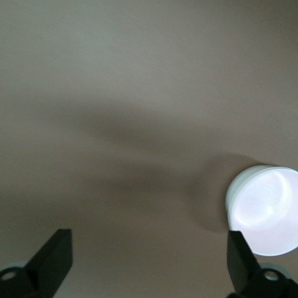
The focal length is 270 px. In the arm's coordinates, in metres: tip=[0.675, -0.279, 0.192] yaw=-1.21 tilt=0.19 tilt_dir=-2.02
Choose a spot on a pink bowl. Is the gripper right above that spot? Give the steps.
Pink bowl: at (274, 209)
Where the gripper would land: (139, 150)
Offset right in the picture ≈ 0.188 m
Offset up in the picture ≈ -0.097 m
Picture right, in the arm's axes = (cos(yaw), sin(yaw)) = (cos(-1.21), sin(-1.21)) = (0.353, -0.936)
Picture up, in the arm's axes = (-sin(yaw), cos(yaw)) = (0.936, 0.353)
Move = offset right × picture right + offset up × picture up = 0.188 × (0.353, -0.936) + (-0.097) × (0.936, 0.353) = (-0.024, -0.210) m
Target = tip + move = (0.675, -0.279) + (-0.024, -0.210) = (0.651, -0.489) m
Distance to move = √((-0.024)² + (-0.210)²) = 0.211 m
Lined up (within 0.02 m)? 0.211 ≥ 0.02, so no
